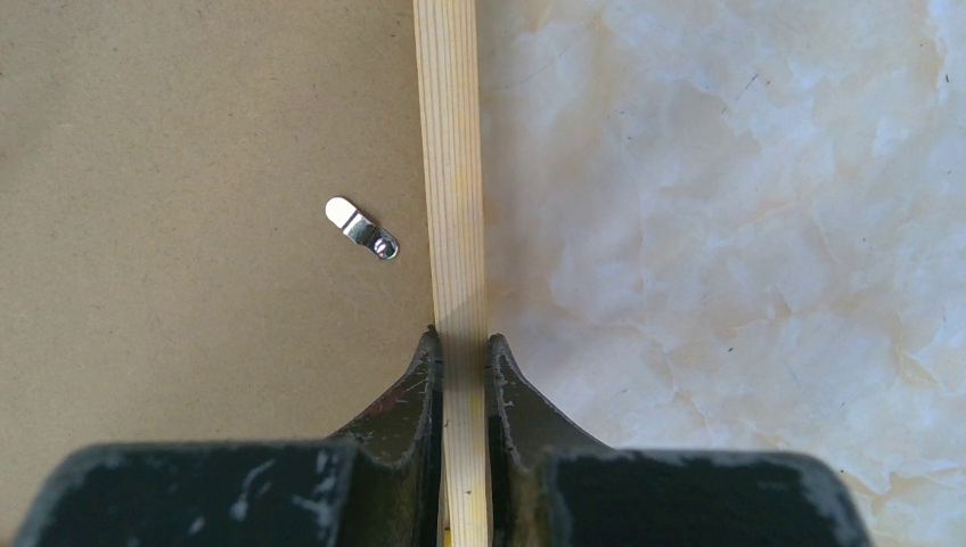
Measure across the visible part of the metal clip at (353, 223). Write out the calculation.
Actual size ≈ 2.5 cm
Endpoints: (328, 203), (394, 255)
Apparent size = √((394 - 328)² + (255 - 203)²) = 84 px
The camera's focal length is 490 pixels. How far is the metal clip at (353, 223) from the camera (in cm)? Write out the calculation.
Distance = focal length · actual size / apparent size = 490 · 2.5 / 84 = 14.6 cm
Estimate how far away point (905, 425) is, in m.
0.177
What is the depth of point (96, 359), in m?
0.159
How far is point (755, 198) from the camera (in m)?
0.150
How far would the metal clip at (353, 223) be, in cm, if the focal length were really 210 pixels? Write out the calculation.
Distance = focal length · actual size / apparent size = 210 · 2.5 / 84 = 6.2 cm
